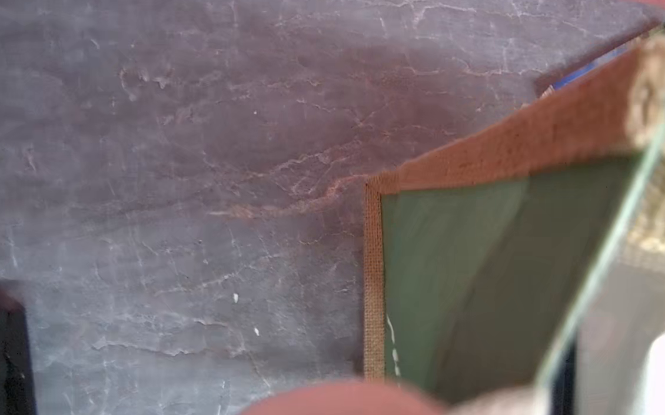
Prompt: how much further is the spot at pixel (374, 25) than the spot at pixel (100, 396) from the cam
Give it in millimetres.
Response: About 129 millimeters

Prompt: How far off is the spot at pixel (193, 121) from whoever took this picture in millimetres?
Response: About 352 millimeters

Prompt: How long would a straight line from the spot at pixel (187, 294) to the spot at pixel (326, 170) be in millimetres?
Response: About 144 millimeters

